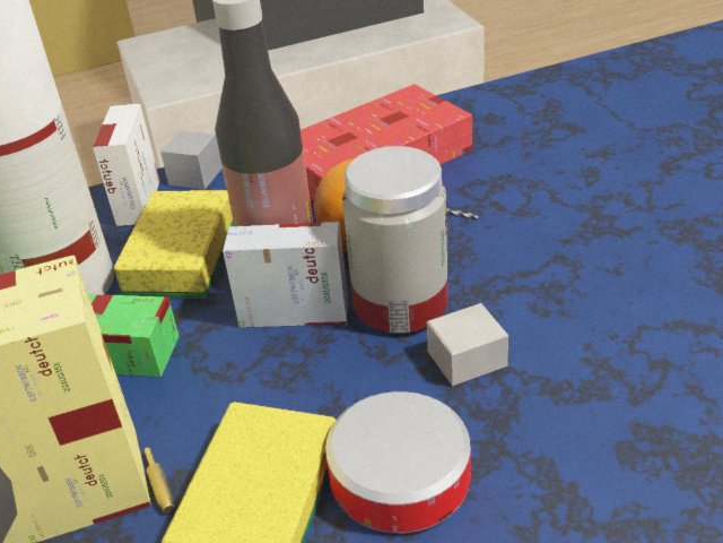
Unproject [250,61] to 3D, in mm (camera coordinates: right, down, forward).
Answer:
(-73, -137, 575)

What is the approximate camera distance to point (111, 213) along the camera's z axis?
79.7 centimetres

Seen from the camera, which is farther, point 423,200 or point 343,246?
point 343,246

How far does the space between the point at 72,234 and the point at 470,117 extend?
369 millimetres

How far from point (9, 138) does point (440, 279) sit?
31.1 centimetres

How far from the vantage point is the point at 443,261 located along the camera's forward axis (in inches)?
24.35

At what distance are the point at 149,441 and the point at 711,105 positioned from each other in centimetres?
61.8

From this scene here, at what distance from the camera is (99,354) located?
475 mm

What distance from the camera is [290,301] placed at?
2.104 feet

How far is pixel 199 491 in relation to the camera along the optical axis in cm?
51.1

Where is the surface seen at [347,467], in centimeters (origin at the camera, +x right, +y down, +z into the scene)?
(-0.8, 11.2, 50.5)

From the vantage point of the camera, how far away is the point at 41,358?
17.53 inches

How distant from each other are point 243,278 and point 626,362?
10.66 inches

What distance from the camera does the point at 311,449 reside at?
530 mm

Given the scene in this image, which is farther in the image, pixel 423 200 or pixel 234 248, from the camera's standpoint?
pixel 234 248

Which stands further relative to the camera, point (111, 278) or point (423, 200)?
point (111, 278)

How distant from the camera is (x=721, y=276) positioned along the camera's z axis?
665 mm
